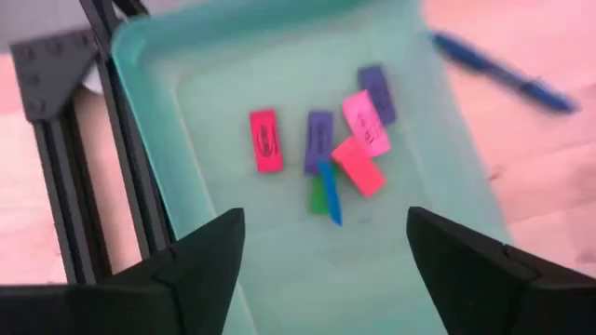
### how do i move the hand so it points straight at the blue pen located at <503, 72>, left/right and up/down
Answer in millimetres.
Right: 159 millimetres / up: 47 millimetres.

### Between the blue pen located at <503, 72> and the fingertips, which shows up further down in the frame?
The fingertips.

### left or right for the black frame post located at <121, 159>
Left.

